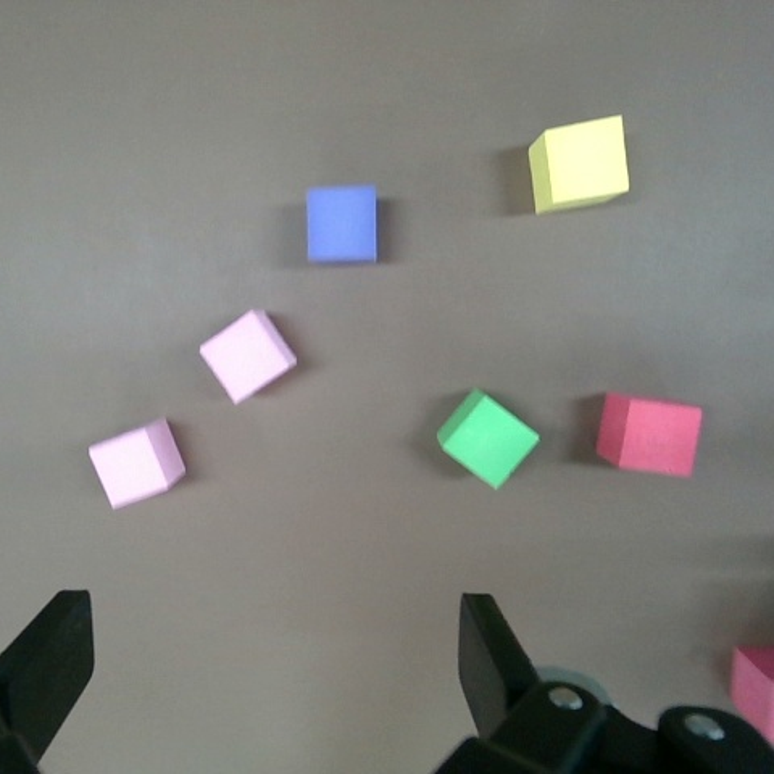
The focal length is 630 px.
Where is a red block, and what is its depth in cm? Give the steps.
Position in the image: (650, 434)
Opposite edges: (642, 471), (653, 400)
Span in pixels = √((653 − 642)² + (471 − 400)²) = 72 px
Actual span ≈ 6.2 cm
Depth = focal length × actual span / span in pixels = 630 × 6.2 / 72 = 54.2 cm
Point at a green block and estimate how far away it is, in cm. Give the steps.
Position in the image: (487, 439)
Opposite edges: (465, 466), (508, 410)
Span in pixels = √((508 − 465)² + (466 − 410)²) = 71 px
Actual span ≈ 6.3 cm
Depth = focal length × actual span / span in pixels = 630 × 6.3 / 71 = 55.9 cm
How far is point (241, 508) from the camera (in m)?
0.65
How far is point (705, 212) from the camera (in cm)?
56.9
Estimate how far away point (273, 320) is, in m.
0.62
